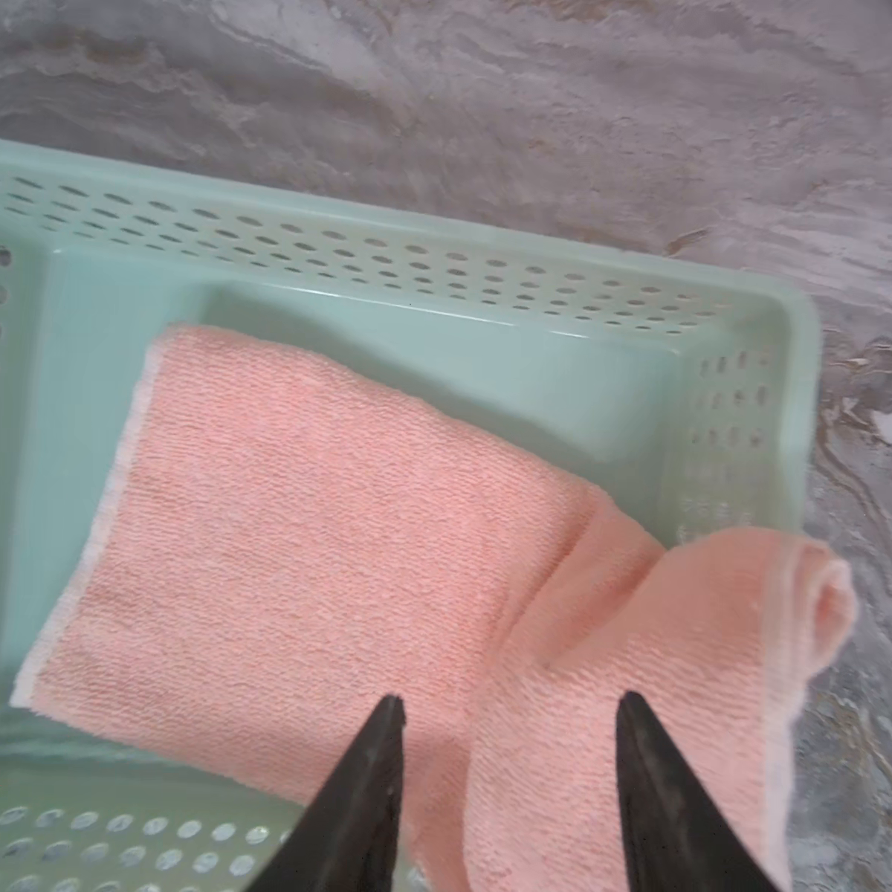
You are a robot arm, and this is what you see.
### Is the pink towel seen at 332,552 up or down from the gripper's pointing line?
Down.

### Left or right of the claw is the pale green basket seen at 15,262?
Left.

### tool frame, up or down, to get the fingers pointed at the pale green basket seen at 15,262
Up.

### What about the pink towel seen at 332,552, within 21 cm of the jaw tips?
Yes.

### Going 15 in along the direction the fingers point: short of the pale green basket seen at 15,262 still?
No.

